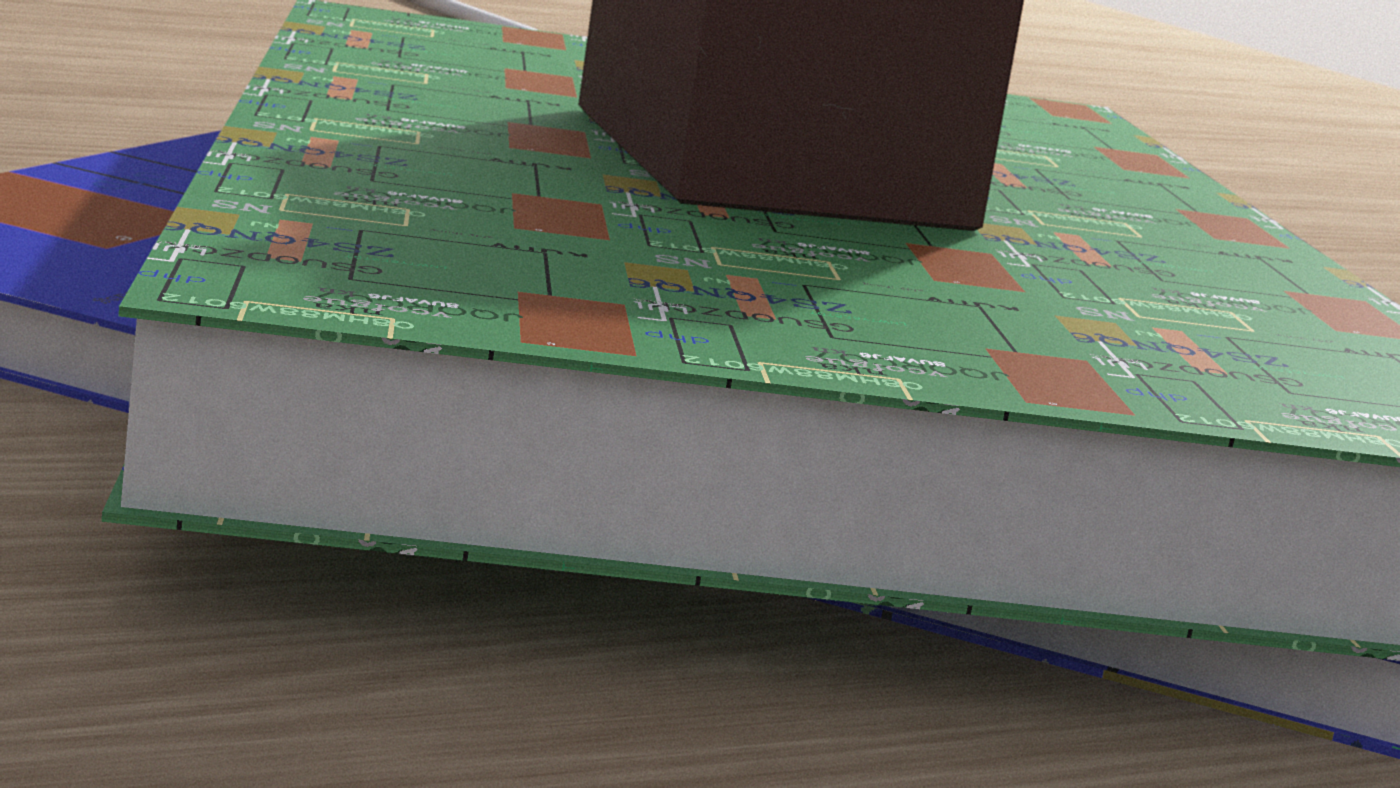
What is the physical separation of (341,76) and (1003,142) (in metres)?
0.112

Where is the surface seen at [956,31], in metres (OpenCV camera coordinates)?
(0.034, -0.048, 0.313)

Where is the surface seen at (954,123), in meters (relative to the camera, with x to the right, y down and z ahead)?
(0.034, -0.036, 0.317)

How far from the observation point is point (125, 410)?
0.301m

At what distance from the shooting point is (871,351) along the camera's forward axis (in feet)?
0.825

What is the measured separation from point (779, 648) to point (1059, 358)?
0.145ft

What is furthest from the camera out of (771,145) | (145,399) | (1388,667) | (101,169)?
(101,169)

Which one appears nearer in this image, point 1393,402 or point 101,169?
point 1393,402

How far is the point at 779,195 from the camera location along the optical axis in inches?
12.36

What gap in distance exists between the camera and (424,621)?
24.9 centimetres

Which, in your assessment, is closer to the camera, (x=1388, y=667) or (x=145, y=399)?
(x=145, y=399)

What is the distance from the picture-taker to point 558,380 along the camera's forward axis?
9.19 inches

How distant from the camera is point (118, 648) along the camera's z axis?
0.231m

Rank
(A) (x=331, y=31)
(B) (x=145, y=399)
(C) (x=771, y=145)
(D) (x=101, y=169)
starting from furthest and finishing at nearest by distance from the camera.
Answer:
1. (A) (x=331, y=31)
2. (D) (x=101, y=169)
3. (C) (x=771, y=145)
4. (B) (x=145, y=399)

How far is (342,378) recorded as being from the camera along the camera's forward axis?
0.231m

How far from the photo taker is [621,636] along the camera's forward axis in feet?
0.830

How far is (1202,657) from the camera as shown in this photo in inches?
10.20

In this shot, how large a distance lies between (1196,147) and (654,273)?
0.421 meters

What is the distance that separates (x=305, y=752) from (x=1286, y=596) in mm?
102

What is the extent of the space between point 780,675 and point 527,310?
4.6 cm

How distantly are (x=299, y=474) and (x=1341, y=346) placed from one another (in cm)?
12.9

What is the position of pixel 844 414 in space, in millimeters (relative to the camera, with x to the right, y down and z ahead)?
(14, 2, 237)

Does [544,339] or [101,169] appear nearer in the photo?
[544,339]
